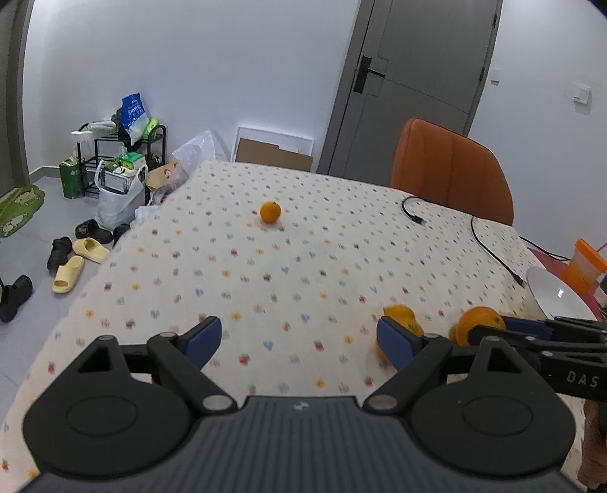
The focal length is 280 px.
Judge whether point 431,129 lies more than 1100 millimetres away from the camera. No
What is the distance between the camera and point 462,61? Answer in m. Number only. 1.18
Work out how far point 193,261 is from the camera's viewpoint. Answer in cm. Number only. 24
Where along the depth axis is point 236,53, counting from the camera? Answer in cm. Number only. 124
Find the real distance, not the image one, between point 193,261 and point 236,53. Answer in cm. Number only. 151
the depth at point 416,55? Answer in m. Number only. 1.20
